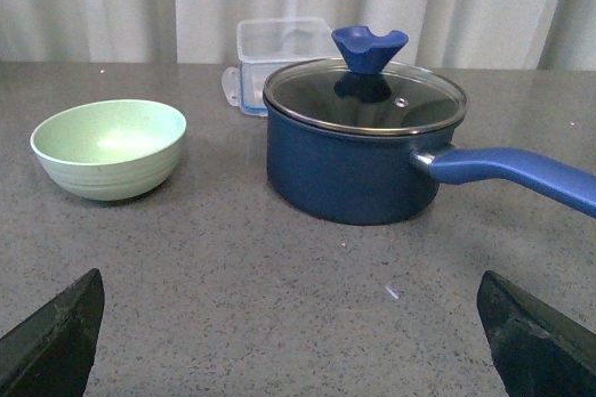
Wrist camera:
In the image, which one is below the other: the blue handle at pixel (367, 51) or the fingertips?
The fingertips

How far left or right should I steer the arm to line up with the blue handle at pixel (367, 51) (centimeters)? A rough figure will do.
Right 8cm

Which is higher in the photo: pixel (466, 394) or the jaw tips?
The jaw tips

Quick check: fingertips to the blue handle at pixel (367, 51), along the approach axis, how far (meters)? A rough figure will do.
Approximately 0.28m

